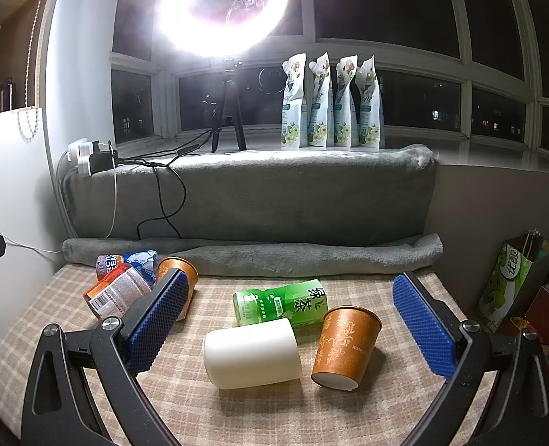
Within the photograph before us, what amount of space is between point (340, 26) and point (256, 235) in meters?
1.063

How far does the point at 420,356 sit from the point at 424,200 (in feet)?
0.927

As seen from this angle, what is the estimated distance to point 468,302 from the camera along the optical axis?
51.1 cm

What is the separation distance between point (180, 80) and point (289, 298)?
117.9cm

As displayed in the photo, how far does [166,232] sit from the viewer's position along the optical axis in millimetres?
461

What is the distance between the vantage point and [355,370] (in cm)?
20.2

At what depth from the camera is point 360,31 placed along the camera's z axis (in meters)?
0.849

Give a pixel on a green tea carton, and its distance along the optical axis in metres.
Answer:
(281, 302), 0.293 metres

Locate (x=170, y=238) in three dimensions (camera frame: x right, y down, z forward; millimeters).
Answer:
(-205, 34, 460)

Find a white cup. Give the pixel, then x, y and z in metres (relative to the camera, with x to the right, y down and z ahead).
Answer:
(252, 353), at (-0.023, 0.126, 0.216)

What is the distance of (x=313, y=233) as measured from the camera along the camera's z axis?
17.25 inches

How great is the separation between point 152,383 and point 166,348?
0.199ft

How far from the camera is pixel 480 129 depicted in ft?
3.146

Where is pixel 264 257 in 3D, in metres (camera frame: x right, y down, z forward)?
(-0.018, 0.058, 0.417)

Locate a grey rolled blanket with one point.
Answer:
[247,257]

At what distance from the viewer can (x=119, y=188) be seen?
0.428 metres

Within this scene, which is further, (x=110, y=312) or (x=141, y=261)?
(x=141, y=261)

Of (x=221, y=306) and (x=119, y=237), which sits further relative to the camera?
(x=119, y=237)

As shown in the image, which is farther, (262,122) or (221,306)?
(262,122)

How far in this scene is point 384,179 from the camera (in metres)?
0.388
